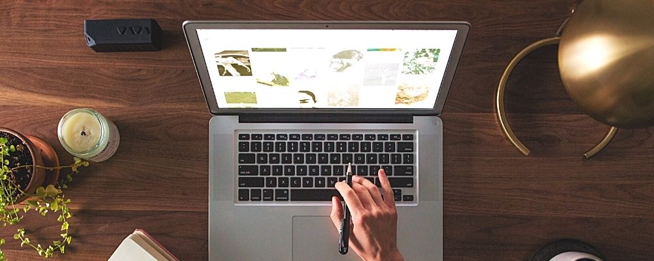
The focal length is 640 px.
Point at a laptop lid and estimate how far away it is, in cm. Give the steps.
Position in the image: (326, 66)
Edges: (196, 66), (457, 64)
Size in the image = √((457 - 196)² + (66 - 64)²) = 261 px
True size ≈ 36.0 cm
Distance = focal length × true size / size in the image = 640 × 36.0 / 261 = 88.3 cm
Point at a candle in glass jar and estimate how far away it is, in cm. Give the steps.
Position in the image: (88, 135)
Edges: (59, 121), (117, 148)
Size in the image = √((117 - 59)² + (148 - 121)²) = 64 px
True size ≈ 9.5 cm
Distance = focal length × true size / size in the image = 640 × 9.5 / 64 = 95.0 cm
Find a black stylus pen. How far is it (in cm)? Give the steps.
Position in the image: (345, 220)
Edges: (343, 254), (350, 163)
Size in the image = √((350 - 343)² + (254 - 163)²) = 91 px
True size ≈ 13.2 cm
Distance = focal length × true size / size in the image = 640 × 13.2 / 91 = 92.8 cm
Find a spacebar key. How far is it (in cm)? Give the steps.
Position in the image: (313, 194)
Edges: (290, 195), (340, 194)
Size in the image = √((340 - 290)² + (195 - 194)²) = 50 px
True size ≈ 7.6 cm
Distance = focal length × true size / size in the image = 640 × 7.6 / 50 = 97.3 cm
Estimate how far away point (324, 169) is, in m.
0.972
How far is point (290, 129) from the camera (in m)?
0.976
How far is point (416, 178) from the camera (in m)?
0.976
